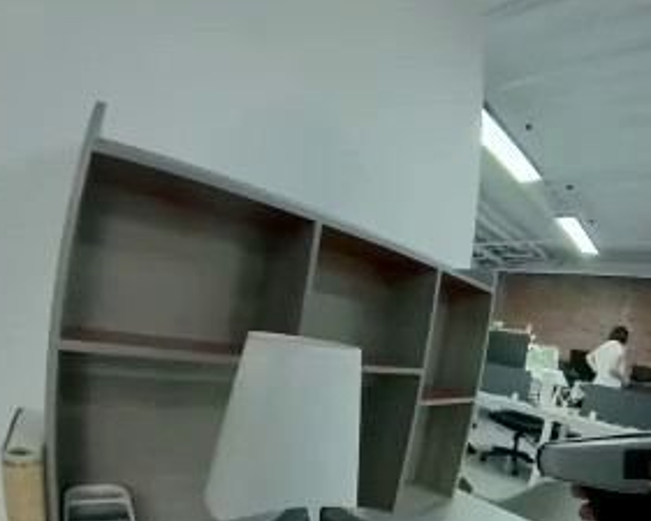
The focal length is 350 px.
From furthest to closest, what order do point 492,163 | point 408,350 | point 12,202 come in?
point 492,163, point 408,350, point 12,202

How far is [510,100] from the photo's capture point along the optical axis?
8.728 ft

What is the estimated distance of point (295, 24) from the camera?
0.688 m

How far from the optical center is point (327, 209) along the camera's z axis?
710 millimetres

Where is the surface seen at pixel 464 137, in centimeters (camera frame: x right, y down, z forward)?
(42.6, -39.1, 106.7)

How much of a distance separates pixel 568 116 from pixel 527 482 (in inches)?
133.18

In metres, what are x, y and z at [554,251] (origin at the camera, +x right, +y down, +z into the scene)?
(3.638, -0.280, 5.150)

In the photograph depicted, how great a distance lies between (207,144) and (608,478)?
637mm

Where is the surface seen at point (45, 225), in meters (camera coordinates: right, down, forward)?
(-0.376, -0.065, 0.405)

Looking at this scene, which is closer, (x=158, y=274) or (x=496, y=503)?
(x=158, y=274)

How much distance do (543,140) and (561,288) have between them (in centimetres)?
350.6

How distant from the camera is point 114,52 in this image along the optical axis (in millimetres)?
475

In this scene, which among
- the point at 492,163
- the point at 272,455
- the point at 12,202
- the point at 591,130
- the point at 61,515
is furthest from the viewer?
the point at 492,163

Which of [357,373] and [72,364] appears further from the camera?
[72,364]

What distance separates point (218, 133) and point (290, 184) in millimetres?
157

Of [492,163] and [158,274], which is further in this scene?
[492,163]

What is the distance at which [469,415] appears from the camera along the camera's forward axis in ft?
2.637

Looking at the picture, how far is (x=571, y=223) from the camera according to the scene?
382.9 centimetres

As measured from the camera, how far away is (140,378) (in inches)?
17.97

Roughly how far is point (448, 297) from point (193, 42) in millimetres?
823

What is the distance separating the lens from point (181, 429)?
488mm

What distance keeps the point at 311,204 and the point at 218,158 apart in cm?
19.5

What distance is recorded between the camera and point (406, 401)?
0.670 meters
